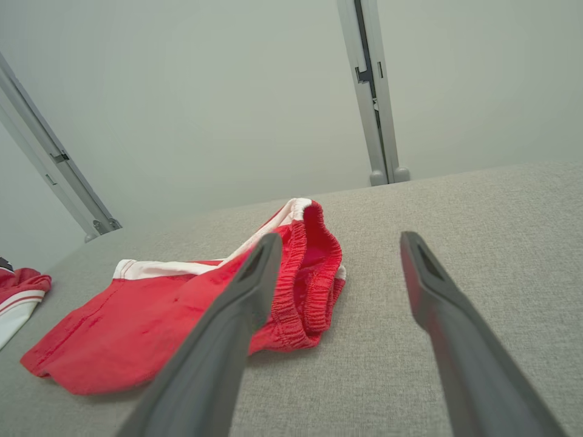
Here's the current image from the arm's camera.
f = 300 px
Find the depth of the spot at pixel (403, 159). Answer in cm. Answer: It's about 76.1 centimeters away.
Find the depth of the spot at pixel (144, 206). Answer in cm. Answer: It's about 110.8 centimeters away.
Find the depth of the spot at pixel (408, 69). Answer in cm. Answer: It's about 64.7 centimeters away.
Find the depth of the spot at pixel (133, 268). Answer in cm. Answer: It's about 41.0 centimeters away.
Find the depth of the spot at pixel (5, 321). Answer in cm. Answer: It's about 43.3 centimeters away.
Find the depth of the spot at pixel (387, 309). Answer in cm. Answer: It's about 24.4 centimeters away.
